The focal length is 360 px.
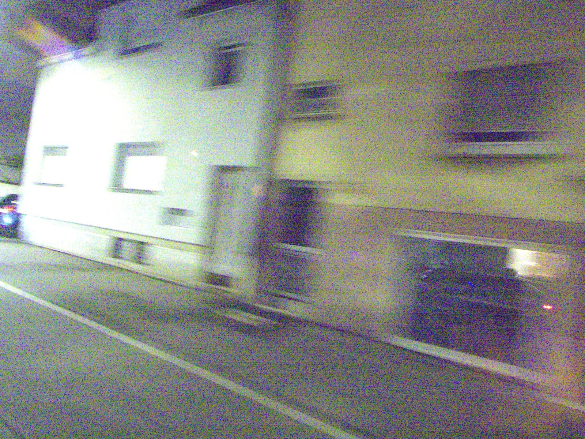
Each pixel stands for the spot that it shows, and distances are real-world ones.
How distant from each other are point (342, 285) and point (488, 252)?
2097mm

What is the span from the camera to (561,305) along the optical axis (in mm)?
4345

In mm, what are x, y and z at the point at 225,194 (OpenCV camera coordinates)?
(-1387, -489, 7396)

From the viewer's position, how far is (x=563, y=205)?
177 inches

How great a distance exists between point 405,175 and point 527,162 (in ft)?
5.05

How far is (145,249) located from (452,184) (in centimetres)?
693

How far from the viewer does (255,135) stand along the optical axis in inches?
269

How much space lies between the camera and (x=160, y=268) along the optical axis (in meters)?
7.87

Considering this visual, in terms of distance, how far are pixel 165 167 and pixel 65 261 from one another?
10.9 ft

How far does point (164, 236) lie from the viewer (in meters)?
7.78

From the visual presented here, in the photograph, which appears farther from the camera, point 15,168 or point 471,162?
point 15,168

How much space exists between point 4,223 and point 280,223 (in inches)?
413

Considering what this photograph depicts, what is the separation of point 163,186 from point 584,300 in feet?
24.6

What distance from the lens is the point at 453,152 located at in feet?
17.3

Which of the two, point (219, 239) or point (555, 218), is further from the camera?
point (219, 239)

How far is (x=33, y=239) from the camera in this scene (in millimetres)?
10833

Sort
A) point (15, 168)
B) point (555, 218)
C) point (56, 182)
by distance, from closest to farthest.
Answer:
point (555, 218)
point (56, 182)
point (15, 168)

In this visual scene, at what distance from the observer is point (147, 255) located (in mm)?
8677

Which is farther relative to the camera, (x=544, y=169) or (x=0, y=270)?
(x=0, y=270)

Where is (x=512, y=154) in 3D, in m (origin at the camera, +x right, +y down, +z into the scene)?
(2.86, -0.81, 4.75)

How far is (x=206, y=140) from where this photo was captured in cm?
742

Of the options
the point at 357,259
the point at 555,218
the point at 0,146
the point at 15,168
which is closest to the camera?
the point at 555,218

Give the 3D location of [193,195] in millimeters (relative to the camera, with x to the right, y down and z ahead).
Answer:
(-2036, -478, 7451)
